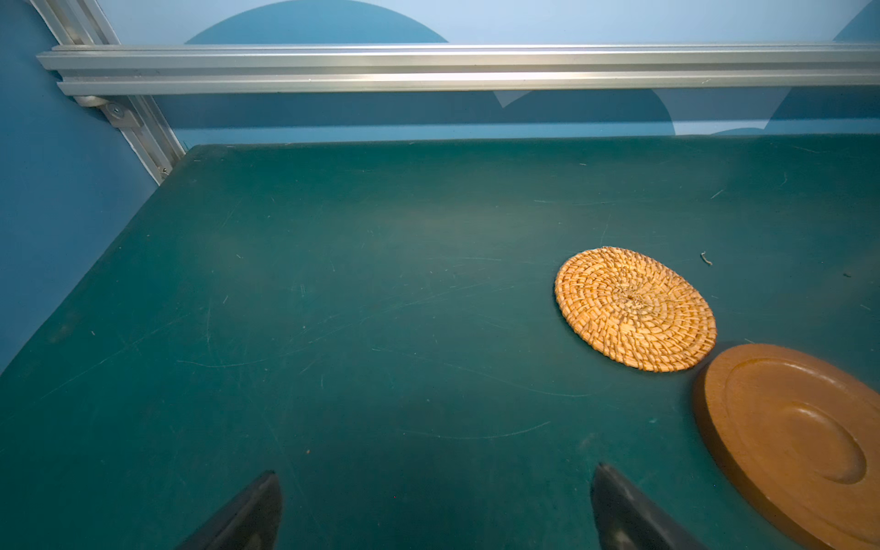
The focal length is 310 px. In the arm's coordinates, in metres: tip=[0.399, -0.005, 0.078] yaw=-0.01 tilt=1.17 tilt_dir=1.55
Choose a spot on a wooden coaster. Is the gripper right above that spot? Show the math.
Wooden coaster: at (786, 415)
Where the gripper would land: (429, 518)
Gap right in the image ≈ 0.198 m
Gap up in the image ≈ 0.042 m
Image right, in the arm's axes = (cos(yaw), sin(yaw)) = (cos(-0.01), sin(-0.01)) = (1.000, -0.010)
Image up, in the arm's axes = (-sin(yaw), cos(yaw)) = (0.010, 1.000)
Move = gap right × image right + gap up × image up = 0.198 × (1.000, -0.010) + 0.042 × (0.010, 1.000) = (0.198, 0.040) m
Target = tip + move = (0.399, -0.005) + (0.198, 0.040) = (0.597, 0.035) m
Distance to move = √(0.198² + 0.040²) = 0.202 m
Lined up (within 0.02 m)? 0.202 ≥ 0.02, so no
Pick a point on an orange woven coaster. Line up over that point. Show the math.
Orange woven coaster: at (630, 306)
Where the gripper would land: (429, 518)
Gap right in the image ≈ 0.144 m
Gap up in the image ≈ 0.117 m
Image right, in the arm's axes = (cos(yaw), sin(yaw)) = (cos(-0.01), sin(-0.01)) = (1.000, -0.010)
Image up, in the arm's axes = (-sin(yaw), cos(yaw)) = (0.010, 1.000)
Move = gap right × image right + gap up × image up = 0.144 × (1.000, -0.010) + 0.117 × (0.010, 1.000) = (0.145, 0.116) m
Target = tip + move = (0.399, -0.005) + (0.145, 0.116) = (0.544, 0.111) m
Distance to move = √(0.145² + 0.116²) = 0.186 m
Already lined up (within 0.02 m)? 0.186 ≥ 0.02, so no
